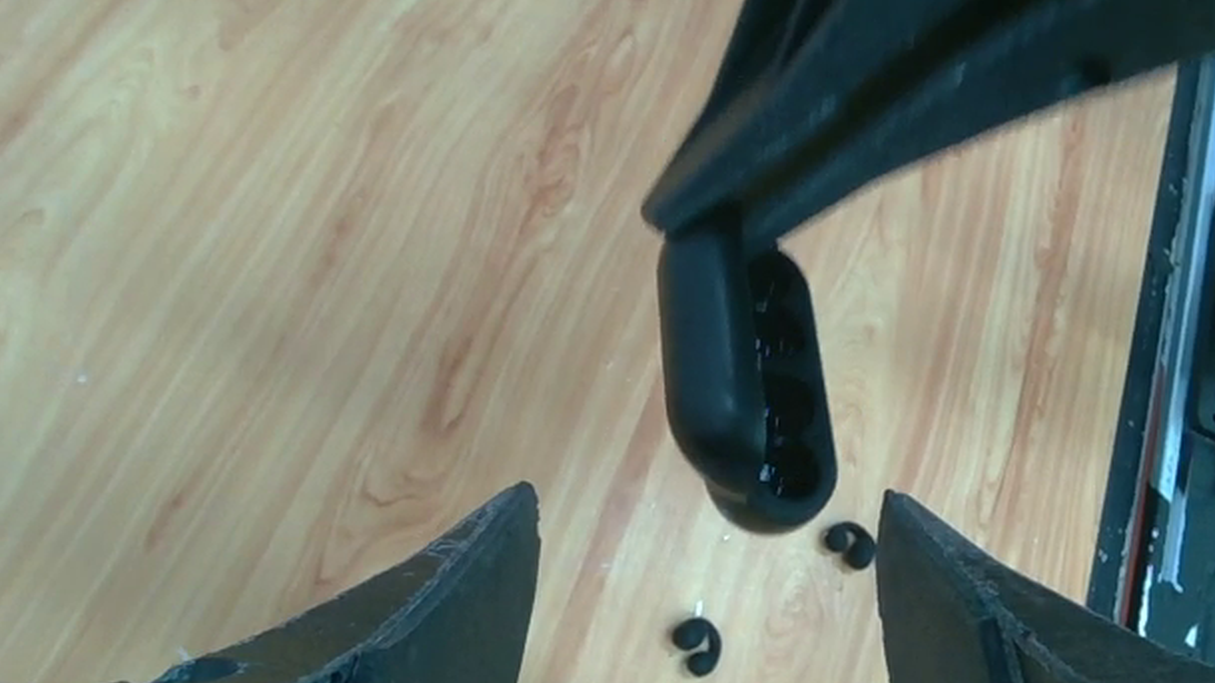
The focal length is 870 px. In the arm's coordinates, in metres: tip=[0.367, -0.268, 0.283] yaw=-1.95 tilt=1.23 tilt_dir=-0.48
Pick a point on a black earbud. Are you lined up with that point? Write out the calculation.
Black earbud: at (848, 538)
Spot straight below the gripper: (557, 622)
Offset right in the picture ≈ 0.147 m
Offset up in the picture ≈ 0.047 m
Picture right, in the arm's axes = (cos(yaw), sin(yaw)) = (cos(-1.95), sin(-1.95)) = (-0.370, -0.929)
Picture up, in the arm's axes = (-sin(yaw), cos(yaw)) = (0.929, -0.370)
Move = offset right × picture right + offset up × picture up = 0.147 × (-0.370, -0.929) + 0.047 × (0.929, -0.370) = (-0.011, -0.154) m
Target = tip + move = (0.367, -0.268) + (-0.011, -0.154) = (0.356, -0.422) m
Distance to move = √((-0.011)² + (-0.154)²) = 0.154 m
Lined up (within 0.02 m)? 0.154 ≥ 0.02, so no
